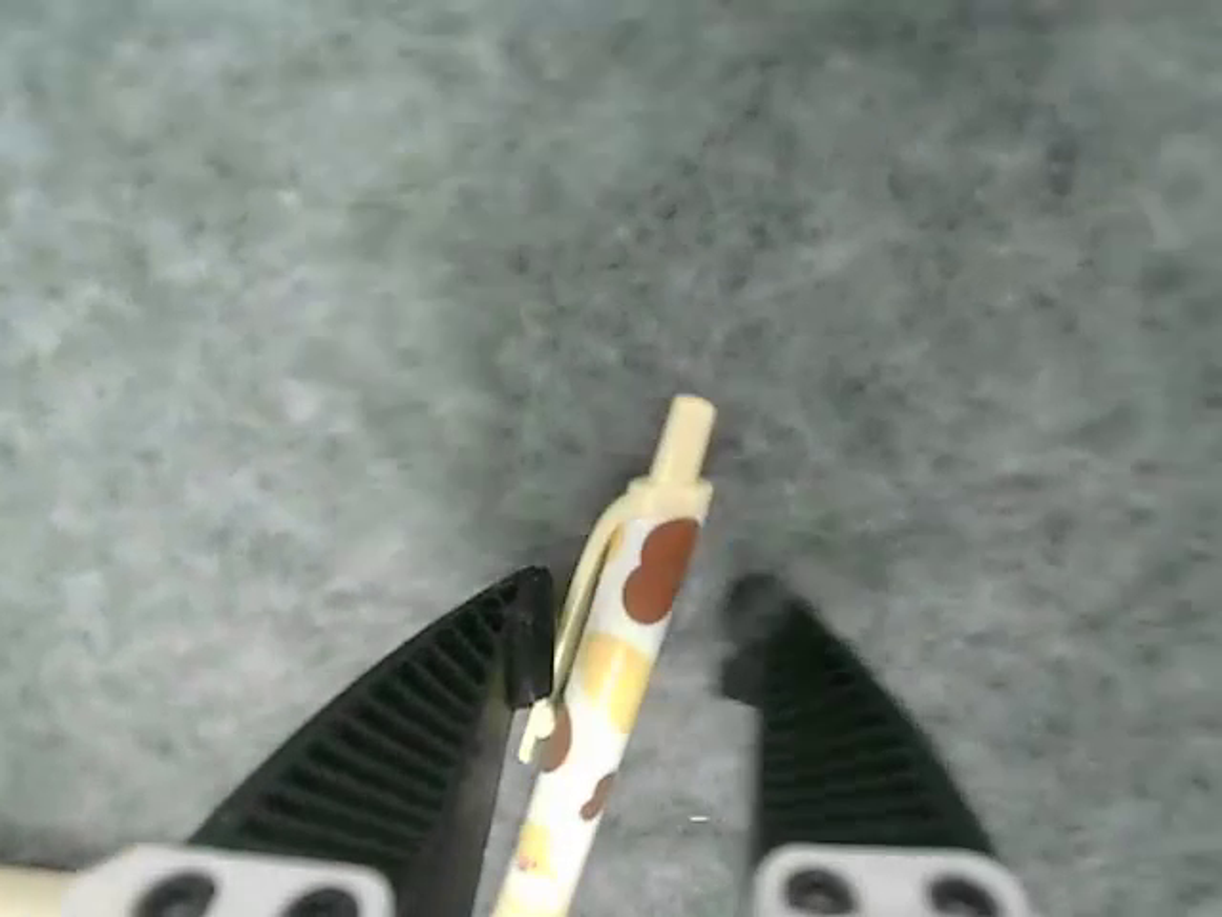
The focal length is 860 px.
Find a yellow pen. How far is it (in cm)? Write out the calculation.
Position in the image: (631, 574)
Endpoints: (558, 644), (650, 675)
Apparent size = sqrt((650 - 558)^2 + (675 - 644)^2) = 97 px
True size ≈ 1.4 cm
Depth = focal length * true size / apparent size = 860 * 1.4 / 97 = 12.4 cm
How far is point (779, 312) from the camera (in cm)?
11.1
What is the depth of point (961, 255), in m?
0.108
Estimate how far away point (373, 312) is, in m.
0.115
